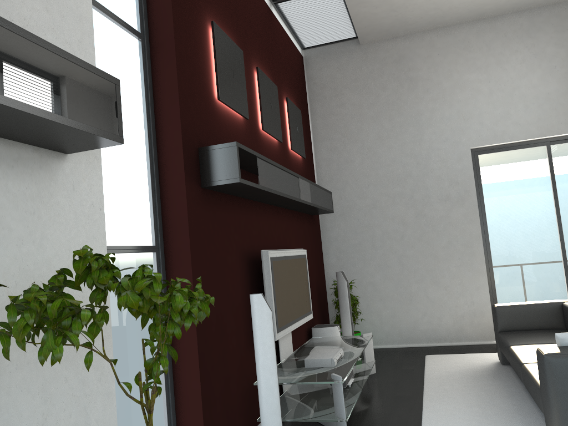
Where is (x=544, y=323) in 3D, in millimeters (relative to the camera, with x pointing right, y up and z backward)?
(2813, -1195, -5313)

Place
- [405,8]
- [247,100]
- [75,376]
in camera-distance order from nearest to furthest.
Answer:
[75,376] < [247,100] < [405,8]

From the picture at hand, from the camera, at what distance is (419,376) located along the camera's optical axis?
532 centimetres

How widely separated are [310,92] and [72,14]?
5447mm

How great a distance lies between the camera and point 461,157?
6922 mm

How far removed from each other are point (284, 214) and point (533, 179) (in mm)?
3602

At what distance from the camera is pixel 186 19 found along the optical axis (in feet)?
12.2

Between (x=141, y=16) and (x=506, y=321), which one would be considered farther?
(x=506, y=321)

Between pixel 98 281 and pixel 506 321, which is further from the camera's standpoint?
pixel 506 321

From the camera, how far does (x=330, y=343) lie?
5.46 metres

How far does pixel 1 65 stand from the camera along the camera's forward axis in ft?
5.25

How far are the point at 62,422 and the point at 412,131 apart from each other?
242 inches

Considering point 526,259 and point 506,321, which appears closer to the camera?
point 506,321

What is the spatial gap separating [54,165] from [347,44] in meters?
6.13

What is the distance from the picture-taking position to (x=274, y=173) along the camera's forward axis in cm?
445

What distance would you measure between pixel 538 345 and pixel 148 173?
12.4 ft

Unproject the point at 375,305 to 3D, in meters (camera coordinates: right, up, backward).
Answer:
(1.32, -1.34, -7.13)

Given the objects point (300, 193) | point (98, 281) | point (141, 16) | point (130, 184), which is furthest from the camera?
point (300, 193)

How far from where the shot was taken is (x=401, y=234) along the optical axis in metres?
7.09

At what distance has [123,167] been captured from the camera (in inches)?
122

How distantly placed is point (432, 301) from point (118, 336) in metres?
5.11

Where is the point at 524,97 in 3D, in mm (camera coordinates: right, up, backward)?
(3292, 1576, -6735)

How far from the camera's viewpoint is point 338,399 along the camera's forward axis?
12.6 feet
